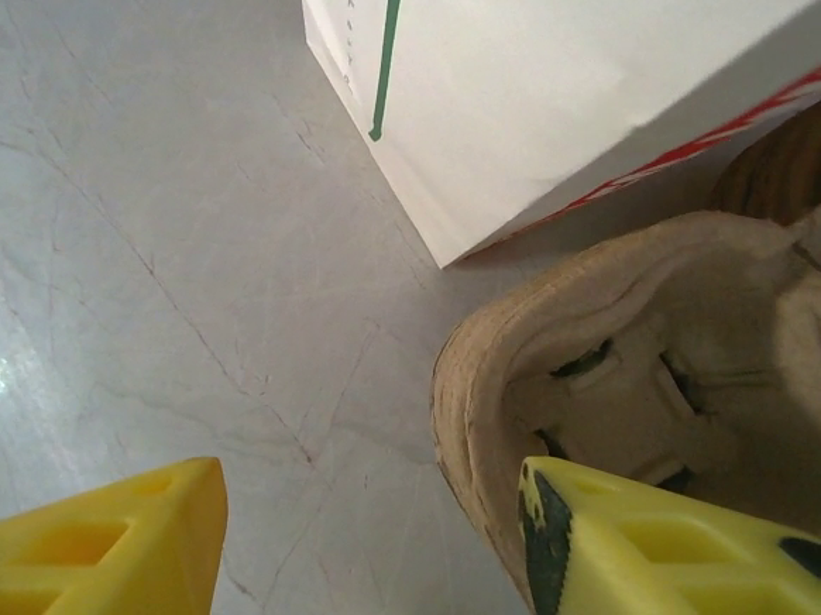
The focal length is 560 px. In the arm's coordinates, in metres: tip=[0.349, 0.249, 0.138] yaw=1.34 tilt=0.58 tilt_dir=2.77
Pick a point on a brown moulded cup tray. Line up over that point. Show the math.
Brown moulded cup tray: at (483, 390)
Where the gripper would land: (341, 407)
Offset right in the image ≈ 0.029 m
Offset up in the image ≈ 0.013 m
Image right, in the arm's axes = (cos(yaw), sin(yaw)) = (cos(1.34), sin(1.34)) = (0.229, 0.973)
Image up, in the arm's axes = (-sin(yaw), cos(yaw)) = (-0.973, 0.229)
Move = offset right × image right + offset up × image up = 0.029 × (0.229, 0.973) + 0.013 × (-0.973, 0.229) = (-0.006, 0.031) m
Target = tip + move = (0.349, 0.249) + (-0.006, 0.031) = (0.343, 0.280) m
Distance to move = √((-0.006)² + 0.031²) = 0.032 m
Already lined up (within 0.02 m)? 0.032 ≥ 0.02, so no
